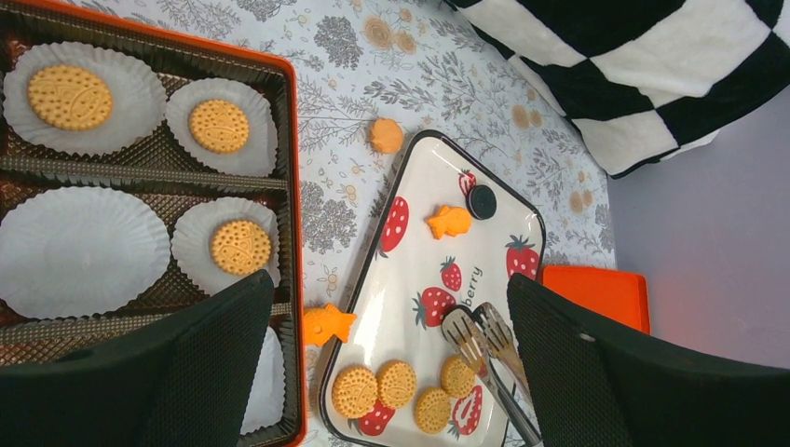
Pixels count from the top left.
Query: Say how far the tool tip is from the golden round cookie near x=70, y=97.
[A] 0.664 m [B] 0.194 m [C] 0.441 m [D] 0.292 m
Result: D
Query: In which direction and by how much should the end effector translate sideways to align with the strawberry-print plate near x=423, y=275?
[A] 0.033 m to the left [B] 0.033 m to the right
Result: B
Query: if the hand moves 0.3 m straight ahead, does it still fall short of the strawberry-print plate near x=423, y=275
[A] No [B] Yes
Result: A
